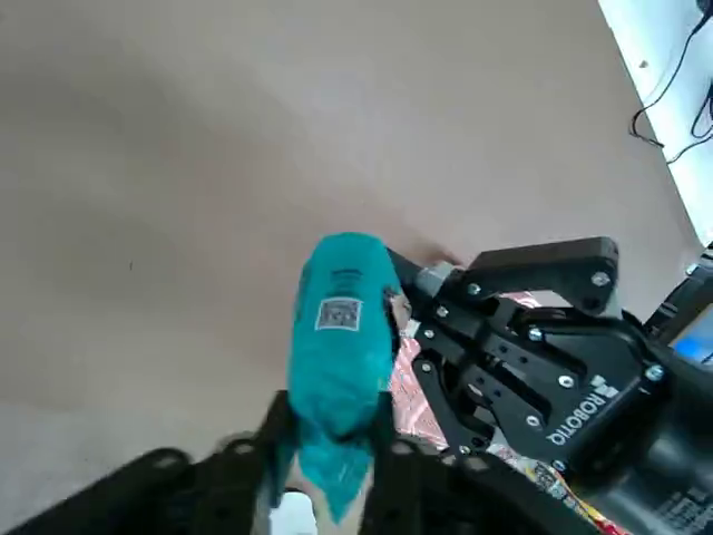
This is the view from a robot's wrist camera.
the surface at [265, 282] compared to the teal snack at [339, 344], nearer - the teal snack at [339, 344]
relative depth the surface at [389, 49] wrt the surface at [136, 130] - 0.07 m
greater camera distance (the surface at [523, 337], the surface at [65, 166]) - the surface at [65, 166]
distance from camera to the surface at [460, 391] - 0.21 m
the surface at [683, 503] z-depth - 0.16 m
